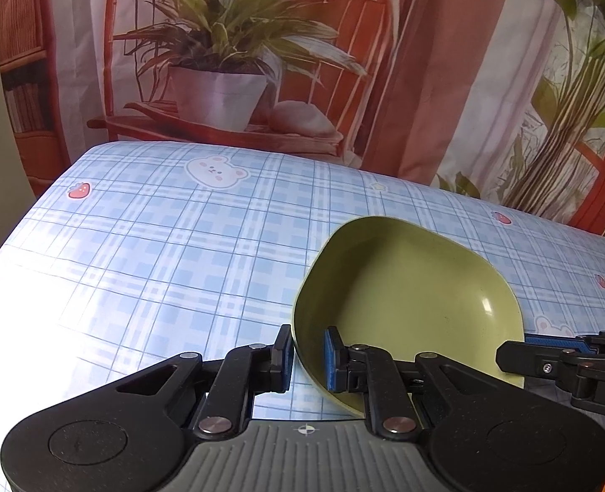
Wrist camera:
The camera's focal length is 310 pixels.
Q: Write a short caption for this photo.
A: Gripper at the rim of a green dish
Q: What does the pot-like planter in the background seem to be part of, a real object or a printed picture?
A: A printed picture
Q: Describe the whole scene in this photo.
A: A black gripper reaches over a surface covered with a blue and white plaid cloth, with its jaws at the rim of an olive green dish. Part of another black device with a blue strip shows at the right edge. Behind the surface is a backdrop picturing potted greenery, red wooden furniture and curtains.
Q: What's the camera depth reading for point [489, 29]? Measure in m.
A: about 0.262 meters
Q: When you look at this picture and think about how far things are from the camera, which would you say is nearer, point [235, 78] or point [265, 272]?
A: point [265, 272]
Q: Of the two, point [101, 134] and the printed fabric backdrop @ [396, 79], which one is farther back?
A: point [101, 134]
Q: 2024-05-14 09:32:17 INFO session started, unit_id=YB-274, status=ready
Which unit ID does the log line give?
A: The unit ID in the log line is YB-274.
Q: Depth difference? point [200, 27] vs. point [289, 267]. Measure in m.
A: about 0.097 meters
